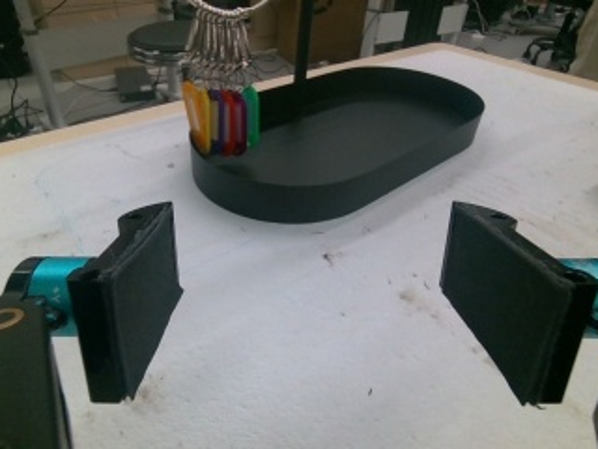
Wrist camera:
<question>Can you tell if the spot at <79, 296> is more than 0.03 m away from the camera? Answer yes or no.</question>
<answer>Yes</answer>
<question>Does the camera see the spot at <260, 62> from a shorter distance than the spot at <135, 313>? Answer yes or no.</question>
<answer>No</answer>
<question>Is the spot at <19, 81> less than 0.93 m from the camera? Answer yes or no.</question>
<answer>No</answer>
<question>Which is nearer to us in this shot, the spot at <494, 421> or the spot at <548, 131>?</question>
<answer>The spot at <494, 421></answer>
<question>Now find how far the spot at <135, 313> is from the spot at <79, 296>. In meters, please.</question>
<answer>0.012 m</answer>
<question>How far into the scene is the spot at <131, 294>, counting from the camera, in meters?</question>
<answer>0.076 m</answer>
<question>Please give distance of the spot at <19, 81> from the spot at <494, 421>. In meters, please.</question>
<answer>2.624 m</answer>
